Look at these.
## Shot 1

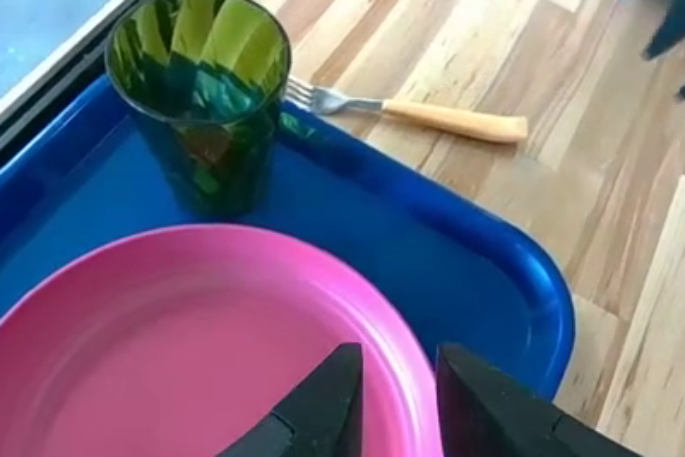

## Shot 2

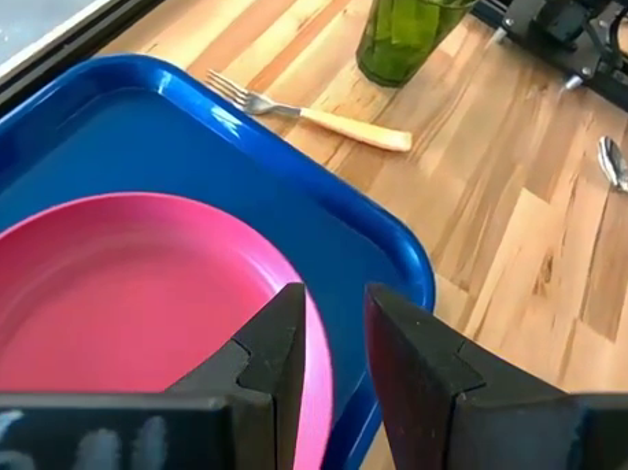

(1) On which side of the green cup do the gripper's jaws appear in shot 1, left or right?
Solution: right
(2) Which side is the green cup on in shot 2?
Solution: right
